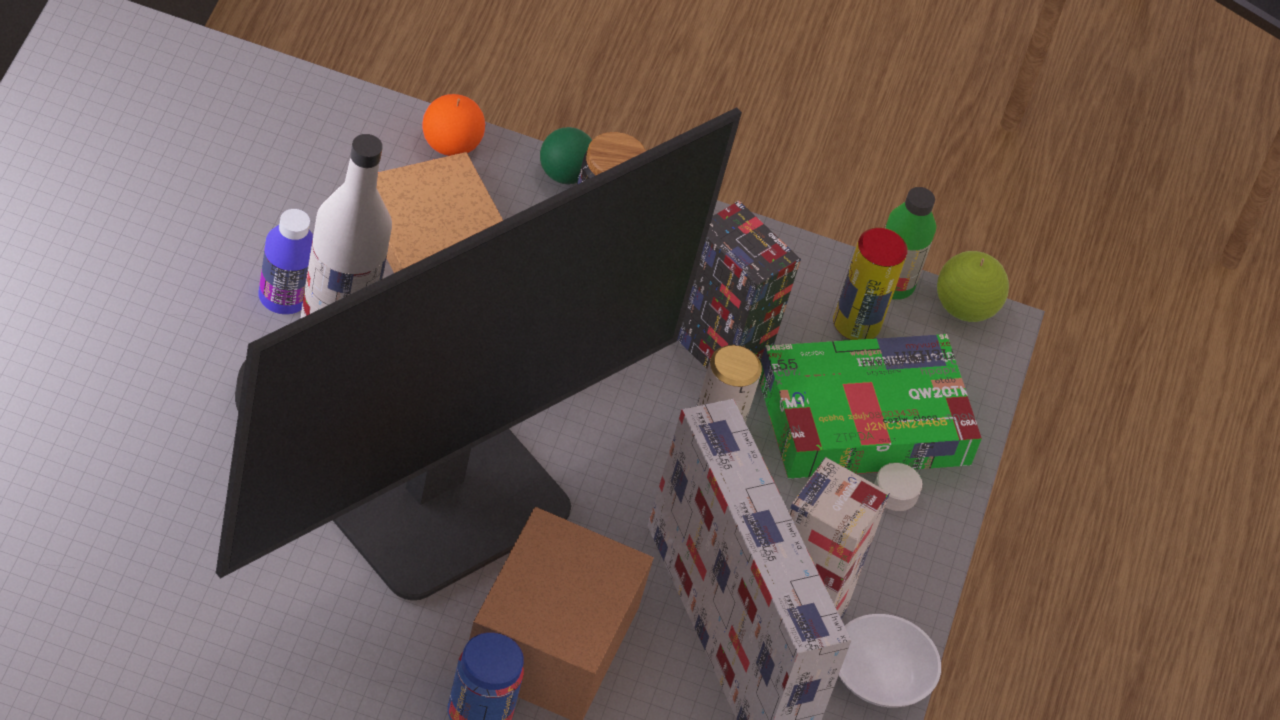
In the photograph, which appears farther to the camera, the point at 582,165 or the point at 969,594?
the point at 969,594

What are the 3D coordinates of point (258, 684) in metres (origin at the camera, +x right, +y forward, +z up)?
(-0.367, 3.566, -0.312)

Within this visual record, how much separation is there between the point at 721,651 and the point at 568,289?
389mm

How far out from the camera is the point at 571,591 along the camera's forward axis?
141.21 inches

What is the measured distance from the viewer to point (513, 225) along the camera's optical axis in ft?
11.189

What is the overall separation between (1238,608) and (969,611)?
37.4 cm

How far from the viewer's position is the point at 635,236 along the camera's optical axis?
3584mm

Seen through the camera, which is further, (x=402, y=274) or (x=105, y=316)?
(x=105, y=316)

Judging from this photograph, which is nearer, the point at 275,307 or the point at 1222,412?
the point at 275,307

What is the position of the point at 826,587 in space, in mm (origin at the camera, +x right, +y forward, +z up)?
(181, 3608, -221)

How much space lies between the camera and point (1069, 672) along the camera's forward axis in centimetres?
482.2

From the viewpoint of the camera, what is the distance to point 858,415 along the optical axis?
384.0 centimetres

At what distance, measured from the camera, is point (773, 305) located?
12.570ft

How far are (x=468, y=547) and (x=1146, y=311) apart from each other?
5.900 ft

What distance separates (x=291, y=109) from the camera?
403.7 cm

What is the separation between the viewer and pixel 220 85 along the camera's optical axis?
159.08 inches

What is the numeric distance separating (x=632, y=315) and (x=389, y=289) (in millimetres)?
420
